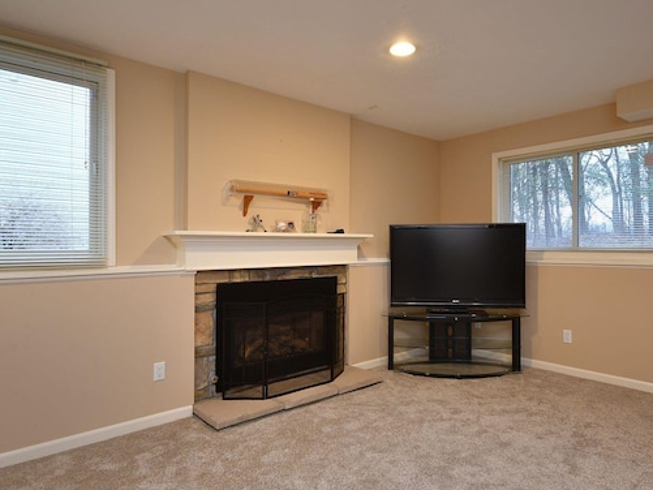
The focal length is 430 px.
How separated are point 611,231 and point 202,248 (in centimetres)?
346

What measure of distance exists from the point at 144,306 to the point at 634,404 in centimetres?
359

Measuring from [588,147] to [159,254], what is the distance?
147 inches

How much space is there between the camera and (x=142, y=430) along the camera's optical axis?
2874 millimetres

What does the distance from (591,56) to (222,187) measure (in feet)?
8.77

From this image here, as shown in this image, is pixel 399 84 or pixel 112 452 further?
pixel 399 84

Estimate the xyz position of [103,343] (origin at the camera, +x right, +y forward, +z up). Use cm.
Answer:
(-138, 278, -61)

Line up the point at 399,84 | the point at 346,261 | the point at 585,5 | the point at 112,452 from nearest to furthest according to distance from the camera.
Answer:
the point at 585,5, the point at 112,452, the point at 399,84, the point at 346,261

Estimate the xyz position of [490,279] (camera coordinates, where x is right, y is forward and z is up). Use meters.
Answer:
(1.55, 3.95, -0.33)

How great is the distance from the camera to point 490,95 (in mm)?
3489

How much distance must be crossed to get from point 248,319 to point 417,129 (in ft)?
8.78

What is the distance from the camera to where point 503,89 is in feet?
10.9

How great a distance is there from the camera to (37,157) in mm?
2652

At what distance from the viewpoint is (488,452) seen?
2.39 metres

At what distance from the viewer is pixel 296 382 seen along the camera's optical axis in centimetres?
348

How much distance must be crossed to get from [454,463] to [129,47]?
3.14 meters

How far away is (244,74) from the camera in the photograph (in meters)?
3.18

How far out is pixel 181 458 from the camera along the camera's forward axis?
247 cm

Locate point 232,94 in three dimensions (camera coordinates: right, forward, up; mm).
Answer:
(-690, 3296, 1121)

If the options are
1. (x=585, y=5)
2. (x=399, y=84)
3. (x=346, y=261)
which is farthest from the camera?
(x=346, y=261)

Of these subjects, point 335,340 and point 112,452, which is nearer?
point 112,452

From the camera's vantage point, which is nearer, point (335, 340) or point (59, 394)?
point (59, 394)

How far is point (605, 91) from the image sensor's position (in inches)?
131
